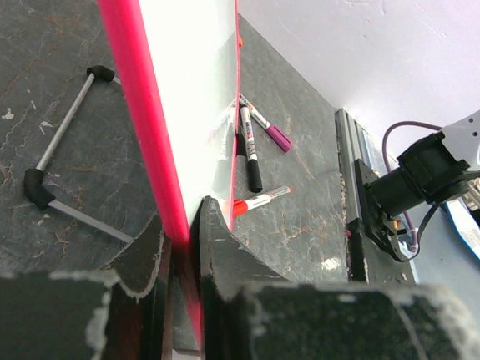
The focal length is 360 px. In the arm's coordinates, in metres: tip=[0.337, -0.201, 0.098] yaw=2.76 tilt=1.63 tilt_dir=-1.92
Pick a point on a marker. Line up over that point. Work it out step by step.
Marker: pixel (273, 132)
Where the gripper would land: (187, 205)
Error right in the picture: about 0.206 m
Error up in the picture: about 0.267 m
Picture right, in the arm's axes = (cos(yaw), sin(yaw)) = (cos(2.76), sin(2.76)) = (-0.928, 0.372)
Picture up, in the arm's axes = (-sin(yaw), cos(yaw)) = (-0.372, -0.928)
Move = error right * picture right + error up * picture up = 0.206 * (-0.928, 0.372) + 0.267 * (-0.372, -0.928) = (-0.290, -0.171) m
Goal = tip + move = (0.337, -0.201) + (-0.290, -0.171) = (0.047, -0.372) m
Length of the move = sqrt((-0.290)^2 + (-0.171)^2) = 0.337 m
Already lined up (within 0.02 m)? 0.337 >= 0.02, so no
